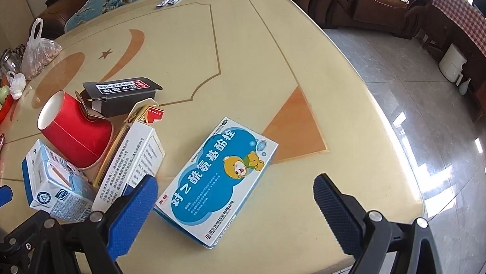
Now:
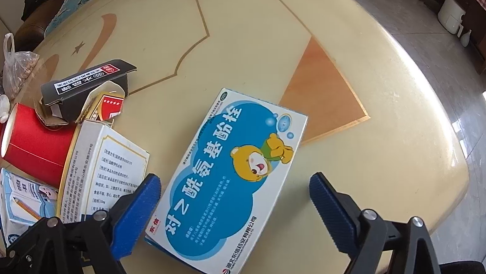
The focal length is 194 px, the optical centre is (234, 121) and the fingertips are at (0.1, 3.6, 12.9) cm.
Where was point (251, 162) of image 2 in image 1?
[235, 167]
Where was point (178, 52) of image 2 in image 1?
[195, 82]
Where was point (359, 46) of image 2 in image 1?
[334, 97]
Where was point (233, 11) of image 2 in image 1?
[242, 56]
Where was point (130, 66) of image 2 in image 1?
[157, 86]
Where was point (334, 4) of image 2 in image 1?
[324, 59]
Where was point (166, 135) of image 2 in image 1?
[180, 142]
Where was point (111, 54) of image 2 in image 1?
[138, 69]
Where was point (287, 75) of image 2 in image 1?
[272, 114]
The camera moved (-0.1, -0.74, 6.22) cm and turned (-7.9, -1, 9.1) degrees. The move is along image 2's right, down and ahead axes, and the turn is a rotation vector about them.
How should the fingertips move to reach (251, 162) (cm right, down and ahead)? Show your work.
Same point in image 1: (235, 167)
Lens distortion: small
With the camera's turn undone = (235, 167) rotated by (7.9, 1, -9.1) degrees = (243, 139)
Shift in y = 139 - 162 = -23 px
Pixels from centre = 139 - 121 = 18 px
Depth = (focal length * move down - pixels from centre * move ahead) / shift = (194 * (-0.74) - 18 * 6.22) / (-23) = (-143.56 - 111.96) / (-23) = -255.52 / (-23) = 11.1 cm
Right of the camera = (x - centre x) * depth / focal length = (251 - 234) * 11.1 / 194 = 1.0 cm
Down from the camera = (y - centre y) * depth / focal length = (162 - 121) * 11.1 / 194 = 2.3 cm
Offset = (right, down, depth) - fingertips = (1.0, 2.3, 11.1) - (0.1, 3.6, 12.9) = (0.9, -1.3, -1.8) cm
If I closed now, would that point be between the fingertips? maybe
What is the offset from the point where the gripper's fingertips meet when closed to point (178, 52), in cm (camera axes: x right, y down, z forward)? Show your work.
Same point in image 1: (195, 82)
Lens distortion: too large to triangulate
Depth ≈ 18.8 cm
Right of the camera ≈ -5.9 cm
Down from the camera ≈ -7.1 cm
Offset = (right, down, depth) - fingertips = (-5.9, -7.1, 18.8) - (0.1, 3.6, 12.9) = (-6.0, -10.7, 5.9) cm
If I closed now, would that point be between the fingertips? no
